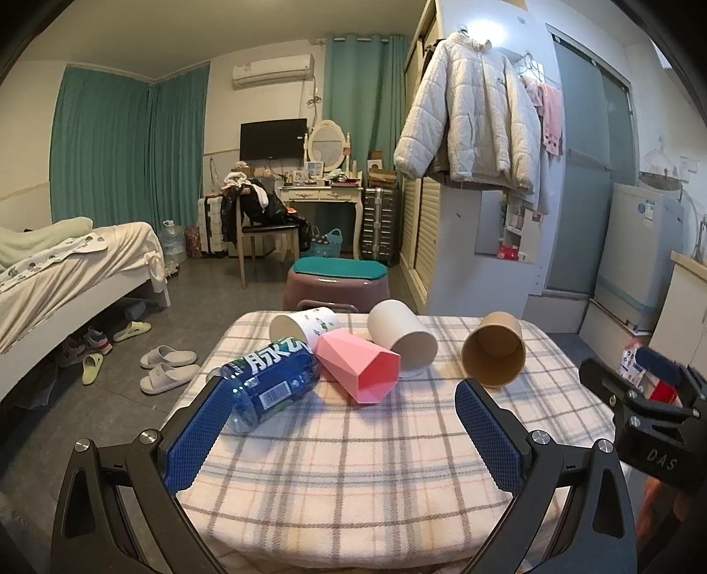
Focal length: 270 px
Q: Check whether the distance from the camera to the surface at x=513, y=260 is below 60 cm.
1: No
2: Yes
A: 1
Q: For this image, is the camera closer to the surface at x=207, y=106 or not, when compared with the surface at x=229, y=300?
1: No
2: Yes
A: 1
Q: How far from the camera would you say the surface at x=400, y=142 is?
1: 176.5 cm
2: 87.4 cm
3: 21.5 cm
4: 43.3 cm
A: 2
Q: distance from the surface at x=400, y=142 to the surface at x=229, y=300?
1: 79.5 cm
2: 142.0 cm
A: 2
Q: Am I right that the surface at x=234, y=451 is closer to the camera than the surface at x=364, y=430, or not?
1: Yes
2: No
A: 1
